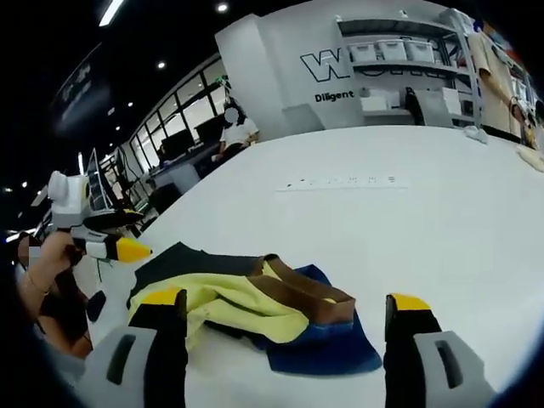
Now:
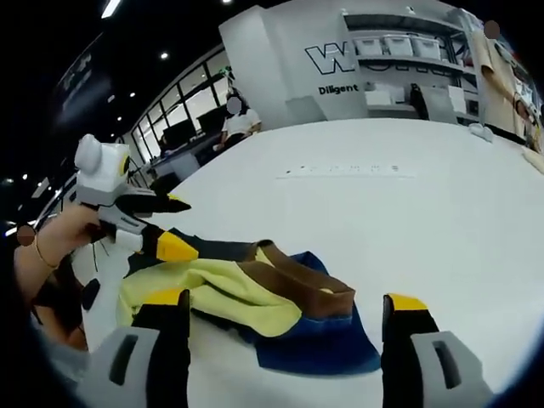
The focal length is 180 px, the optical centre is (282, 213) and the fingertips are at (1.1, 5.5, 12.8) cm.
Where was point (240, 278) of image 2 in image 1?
[251, 291]
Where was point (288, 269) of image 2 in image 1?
[294, 282]
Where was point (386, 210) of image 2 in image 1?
[383, 220]
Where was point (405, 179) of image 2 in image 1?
[402, 189]
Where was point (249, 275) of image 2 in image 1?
[259, 288]
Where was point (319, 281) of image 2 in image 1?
[322, 292]
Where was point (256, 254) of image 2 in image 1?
[263, 268]
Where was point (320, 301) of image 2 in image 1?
[325, 310]
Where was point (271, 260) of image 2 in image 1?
[277, 273]
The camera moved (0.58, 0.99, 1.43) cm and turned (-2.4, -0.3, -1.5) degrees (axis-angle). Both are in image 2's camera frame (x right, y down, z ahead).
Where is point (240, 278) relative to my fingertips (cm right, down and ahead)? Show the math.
Match in image 1: (251, 291)
Lens distortion: too large to triangulate
Estimated depth ≈ 13.6 cm
Right of the camera ≈ -3.3 cm
Down from the camera ≈ 5.3 cm
Offset = (right, down, depth) − fingertips = (-3.3, 5.3, 13.6) − (1.1, 5.5, 12.8) = (-4.4, -0.2, 0.8) cm
Between the fingers? maybe
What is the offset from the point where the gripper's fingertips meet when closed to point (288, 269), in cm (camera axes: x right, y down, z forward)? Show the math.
Match in image 1: (294, 282)
Lens distortion: small
Without the rotation = (294, 282) rotated by (2.4, 0.3, 1.5) degrees = (293, 274)
Parallax in x = 293 − 288 = 5 px, too small to triangulate
Estimated depth ≈ 15.6 cm
Right of the camera ≈ 0.6 cm
Down from the camera ≈ 5.1 cm
Offset = (right, down, depth) − fingertips = (0.6, 5.1, 15.6) − (1.1, 5.5, 12.8) = (-0.5, -0.4, 2.8) cm
Between the fingers? no
